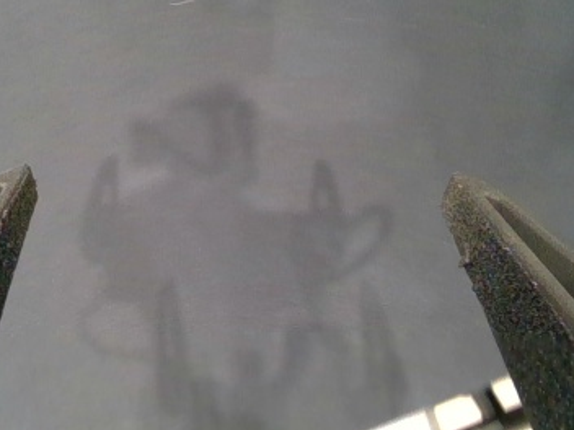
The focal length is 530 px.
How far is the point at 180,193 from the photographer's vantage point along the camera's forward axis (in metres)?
0.262

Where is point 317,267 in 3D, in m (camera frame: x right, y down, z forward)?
(0.015, 0.028, 0.285)

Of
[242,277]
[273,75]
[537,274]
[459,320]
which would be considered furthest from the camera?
[459,320]

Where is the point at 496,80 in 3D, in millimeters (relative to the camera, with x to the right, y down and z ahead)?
(101, -67, 280)

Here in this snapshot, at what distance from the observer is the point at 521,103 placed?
285 mm

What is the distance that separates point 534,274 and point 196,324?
0.207 metres

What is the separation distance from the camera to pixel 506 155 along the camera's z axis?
0.950 ft

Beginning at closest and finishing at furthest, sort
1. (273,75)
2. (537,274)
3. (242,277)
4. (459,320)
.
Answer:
(537,274) → (273,75) → (242,277) → (459,320)

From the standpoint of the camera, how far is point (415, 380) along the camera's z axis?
0.310 meters

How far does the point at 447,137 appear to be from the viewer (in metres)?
0.282

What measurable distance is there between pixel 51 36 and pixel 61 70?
0.054 feet

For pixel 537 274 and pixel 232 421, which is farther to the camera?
pixel 232 421

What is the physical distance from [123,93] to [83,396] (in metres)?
0.165

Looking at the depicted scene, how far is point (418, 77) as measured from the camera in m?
0.272

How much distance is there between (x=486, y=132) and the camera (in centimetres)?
28.5

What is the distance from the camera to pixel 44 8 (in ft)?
0.756

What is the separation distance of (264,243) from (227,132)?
2.38 inches

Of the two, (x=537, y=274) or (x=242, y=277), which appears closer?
(x=537, y=274)

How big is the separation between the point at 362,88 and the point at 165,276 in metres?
0.137

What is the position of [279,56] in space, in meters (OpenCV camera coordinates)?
(-0.004, -0.077, 0.257)

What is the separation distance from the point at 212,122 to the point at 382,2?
9.9 centimetres

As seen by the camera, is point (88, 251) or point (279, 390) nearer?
point (88, 251)

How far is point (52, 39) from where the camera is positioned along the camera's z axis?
0.234 metres
